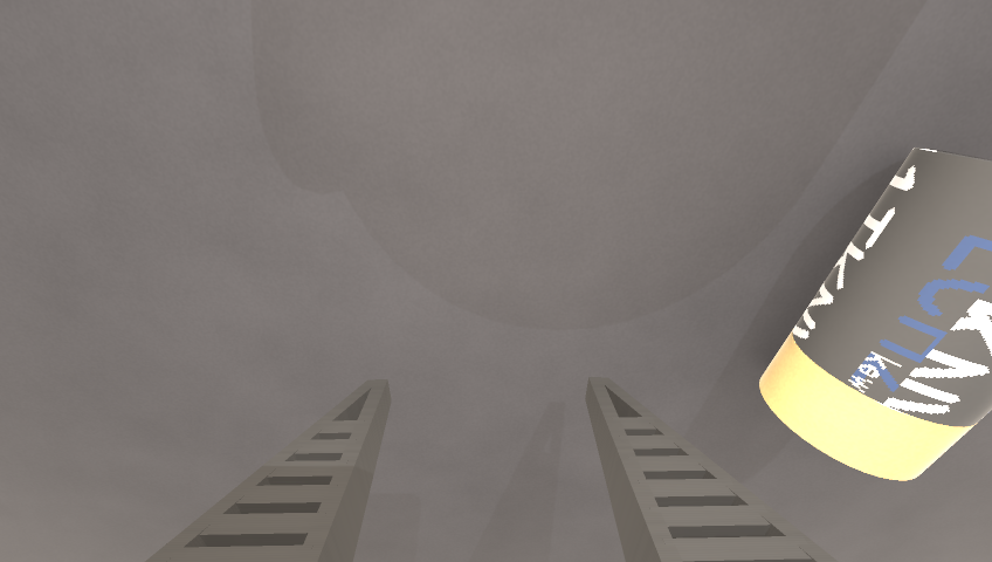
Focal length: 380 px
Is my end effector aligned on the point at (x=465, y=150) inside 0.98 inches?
no
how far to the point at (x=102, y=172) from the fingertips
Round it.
4 inches
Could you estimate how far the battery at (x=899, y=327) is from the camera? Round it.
3 inches
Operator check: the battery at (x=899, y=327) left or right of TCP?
right
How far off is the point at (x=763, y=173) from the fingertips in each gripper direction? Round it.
2 inches right; 2 inches up; 0 inches forward
